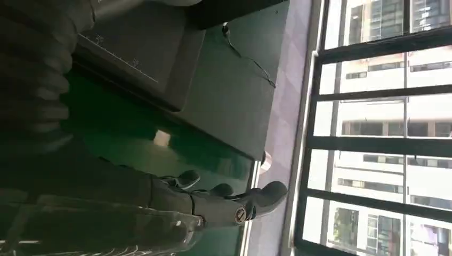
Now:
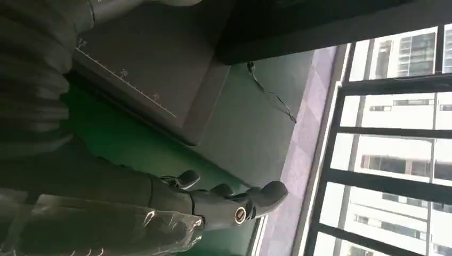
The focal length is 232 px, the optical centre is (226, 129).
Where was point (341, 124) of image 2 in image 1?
[320, 93]
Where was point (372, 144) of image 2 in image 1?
[350, 109]
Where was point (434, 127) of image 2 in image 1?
[405, 87]
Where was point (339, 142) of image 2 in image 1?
[319, 110]
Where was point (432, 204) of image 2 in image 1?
[406, 159]
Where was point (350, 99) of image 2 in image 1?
[327, 67]
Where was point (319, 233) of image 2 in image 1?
[308, 197]
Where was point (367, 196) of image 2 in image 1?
[350, 160]
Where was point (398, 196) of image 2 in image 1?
[378, 157]
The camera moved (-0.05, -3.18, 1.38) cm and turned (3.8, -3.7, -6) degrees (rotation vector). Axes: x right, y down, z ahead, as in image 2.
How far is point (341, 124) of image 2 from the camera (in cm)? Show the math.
In image 1: (320, 93)
Lens distortion: small
With the camera's turn undone = (320, 93) rotated by (-3.8, 3.7, 6) degrees = (340, 119)
Shift in y = 119 - 124 = -5 px, too small to triangulate
Depth by eye ≈ 145.6 cm
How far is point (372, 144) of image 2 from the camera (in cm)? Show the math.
In image 1: (350, 109)
Lens distortion: small
With the camera's turn undone = (350, 109) rotated by (-3.8, 3.7, 6) degrees = (370, 138)
Shift in y = 138 - 144 = -6 px, too small to triangulate
Depth by eye ≈ 135.6 cm
